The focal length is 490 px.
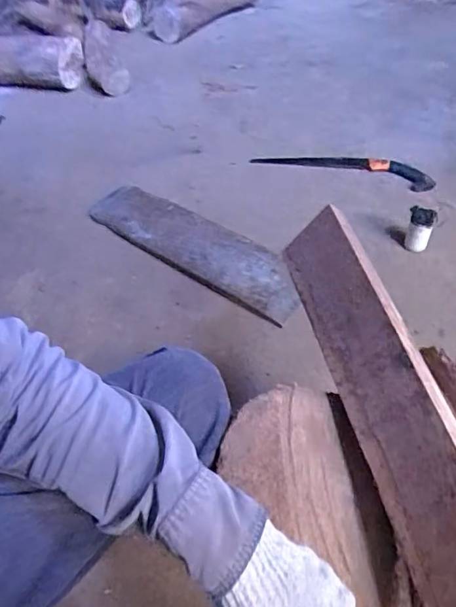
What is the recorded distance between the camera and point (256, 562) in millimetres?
349

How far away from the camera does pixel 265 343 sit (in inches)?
41.92

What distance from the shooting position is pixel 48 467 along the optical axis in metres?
0.384

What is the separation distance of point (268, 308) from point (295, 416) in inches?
21.60

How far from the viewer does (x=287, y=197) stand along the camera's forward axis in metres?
1.424

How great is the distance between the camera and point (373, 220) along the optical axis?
1.294 meters

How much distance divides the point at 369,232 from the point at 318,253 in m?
0.553

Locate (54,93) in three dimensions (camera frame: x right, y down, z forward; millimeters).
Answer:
(-708, -860, 1995)

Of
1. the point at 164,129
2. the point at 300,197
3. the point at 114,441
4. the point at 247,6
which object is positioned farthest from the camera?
the point at 247,6

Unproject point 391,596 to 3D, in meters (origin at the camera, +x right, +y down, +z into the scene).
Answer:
(0.179, 0.322, 0.535)

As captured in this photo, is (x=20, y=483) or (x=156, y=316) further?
(x=156, y=316)

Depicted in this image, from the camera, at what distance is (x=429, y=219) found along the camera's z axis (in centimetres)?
118.1

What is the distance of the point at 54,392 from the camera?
0.391 meters

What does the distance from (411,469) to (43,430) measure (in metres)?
0.386

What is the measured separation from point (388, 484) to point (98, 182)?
1.367 m

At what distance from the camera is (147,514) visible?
36.2 centimetres

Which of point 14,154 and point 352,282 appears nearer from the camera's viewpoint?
point 352,282

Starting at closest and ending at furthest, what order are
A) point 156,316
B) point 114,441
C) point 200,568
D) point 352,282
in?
point 200,568 → point 114,441 → point 352,282 → point 156,316

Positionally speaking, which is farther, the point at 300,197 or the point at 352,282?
the point at 300,197

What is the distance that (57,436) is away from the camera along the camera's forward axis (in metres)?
0.377

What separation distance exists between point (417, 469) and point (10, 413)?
1.357 feet

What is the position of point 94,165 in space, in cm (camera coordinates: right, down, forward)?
(-47.8, -49.2, 174.3)

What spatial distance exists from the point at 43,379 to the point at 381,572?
17.02 inches
